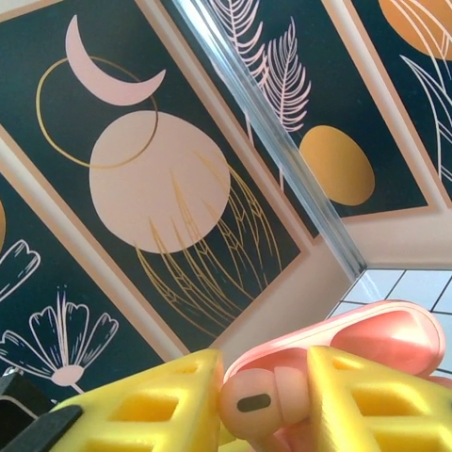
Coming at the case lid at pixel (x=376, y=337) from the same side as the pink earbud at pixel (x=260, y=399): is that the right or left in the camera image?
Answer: left
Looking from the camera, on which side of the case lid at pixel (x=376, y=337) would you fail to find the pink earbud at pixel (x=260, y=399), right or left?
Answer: right
